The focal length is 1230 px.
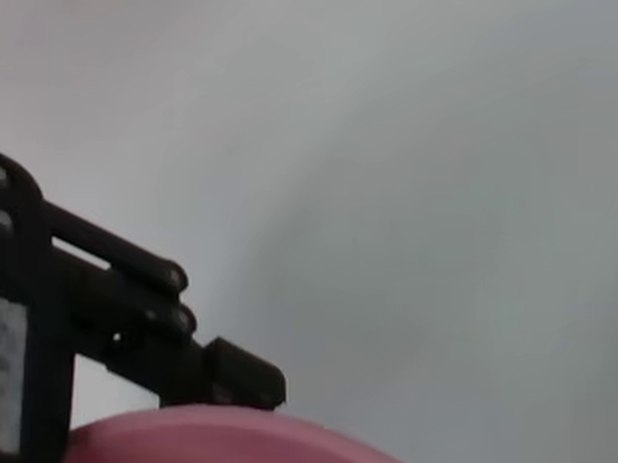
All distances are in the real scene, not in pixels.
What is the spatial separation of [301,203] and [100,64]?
56mm

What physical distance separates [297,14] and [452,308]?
2.67 inches

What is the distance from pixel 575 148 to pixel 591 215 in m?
0.013

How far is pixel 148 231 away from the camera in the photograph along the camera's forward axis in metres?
0.245

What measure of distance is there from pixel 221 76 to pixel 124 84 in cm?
2.2

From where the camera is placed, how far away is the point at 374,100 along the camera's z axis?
9.35 inches

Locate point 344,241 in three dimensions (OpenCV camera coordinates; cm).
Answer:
(0.7, 0.2, 23.2)

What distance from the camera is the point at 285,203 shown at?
23.8 centimetres

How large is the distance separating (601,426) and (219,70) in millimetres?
102

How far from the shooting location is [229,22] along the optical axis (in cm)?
25.1

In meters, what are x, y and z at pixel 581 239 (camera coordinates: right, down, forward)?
(0.049, 0.001, 0.221)

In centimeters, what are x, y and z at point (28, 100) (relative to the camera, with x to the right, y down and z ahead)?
(-5.9, -2.8, 26.2)

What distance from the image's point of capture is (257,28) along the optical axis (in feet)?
0.815

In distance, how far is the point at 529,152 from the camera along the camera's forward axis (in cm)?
22.7

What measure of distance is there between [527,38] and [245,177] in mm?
60

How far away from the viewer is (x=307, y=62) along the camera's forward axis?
0.244 m

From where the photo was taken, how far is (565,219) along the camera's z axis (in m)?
0.223

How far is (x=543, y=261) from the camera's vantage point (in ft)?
0.728
